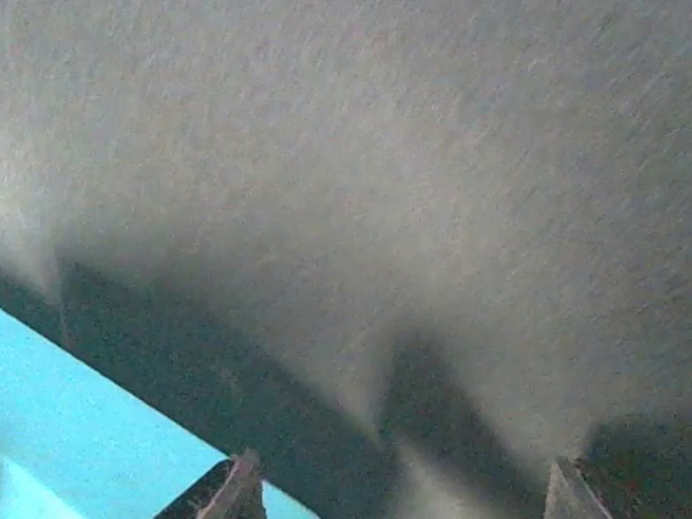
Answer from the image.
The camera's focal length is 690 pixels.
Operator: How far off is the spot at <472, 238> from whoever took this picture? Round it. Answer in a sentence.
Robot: From the lens, the spot at <472, 238> is about 0.10m away.
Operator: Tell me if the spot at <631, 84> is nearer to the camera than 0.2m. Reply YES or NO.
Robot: YES
